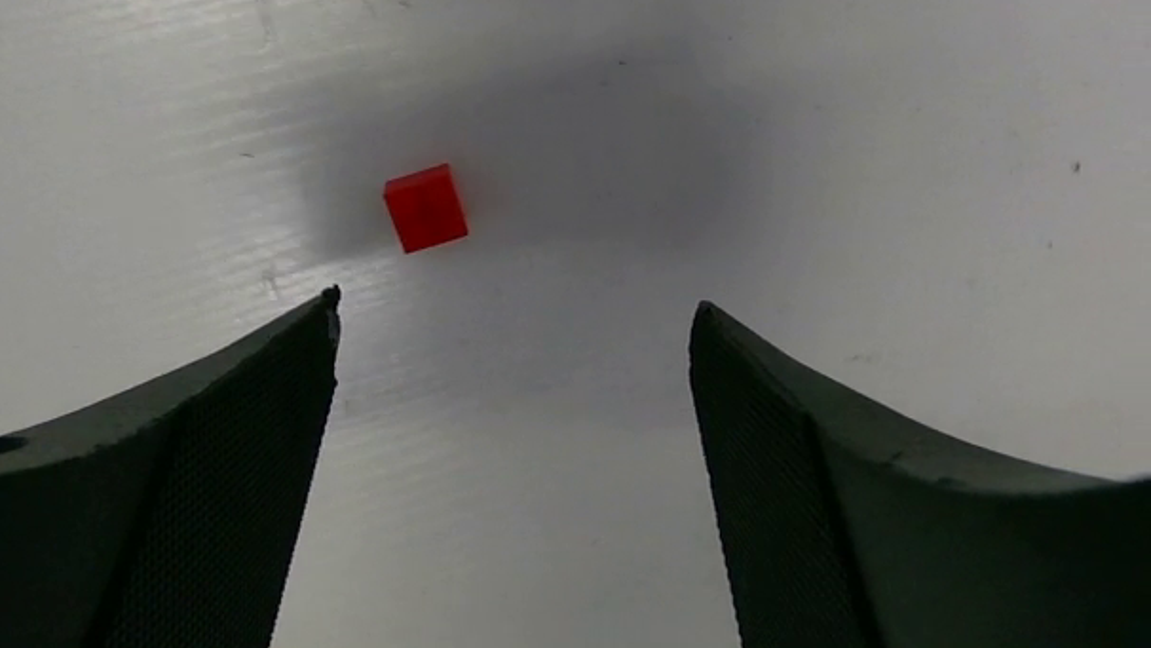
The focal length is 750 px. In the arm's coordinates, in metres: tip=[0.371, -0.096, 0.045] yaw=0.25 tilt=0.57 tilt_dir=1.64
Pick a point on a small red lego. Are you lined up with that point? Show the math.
Small red lego: pixel (422, 198)
Where the gripper would land: (501, 241)
Gap right in the picture ≈ -0.018 m
Gap up in the picture ≈ 0.013 m
Picture right, in the arm's axes = (cos(yaw), sin(yaw)) = (cos(0.25), sin(0.25)) = (0.969, 0.247)
Picture up, in the arm's axes = (-sin(yaw), cos(yaw)) = (-0.247, 0.969)
Move = gap right × picture right + gap up × picture up = -0.018 × (0.969, 0.247) + 0.013 × (-0.247, 0.969) = (-0.021, 0.008) m
New position = tip + move = (0.371, -0.096) + (-0.021, 0.008) = (0.350, -0.088) m
Distance to move = √((-0.021)² + 0.008²) = 0.022 m
Lined up (within 0.02 m)? 0.022 ≥ 0.02, so no
